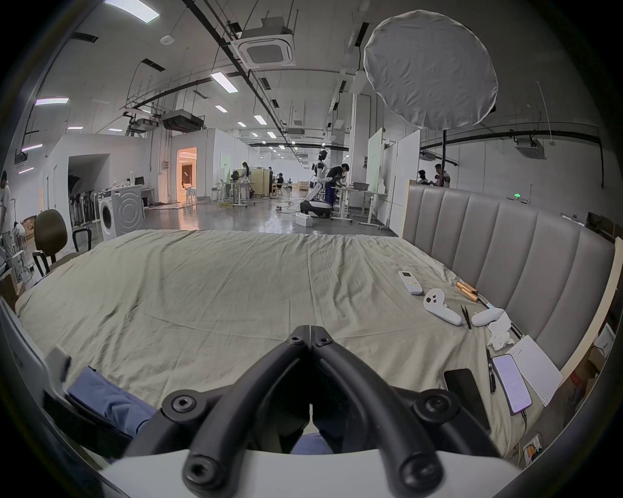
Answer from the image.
> Find the real distance, not the image one, between point (226, 222) and point (328, 102). Reply in plain English.
605.5 centimetres
> Find the real distance, not the image one, between point (447, 219) and point (292, 251). Reply in plain English.
69.6 centimetres
> Find the real distance, not the image one, between point (378, 289) and point (437, 214). Reply in plain English.
52.4 centimetres
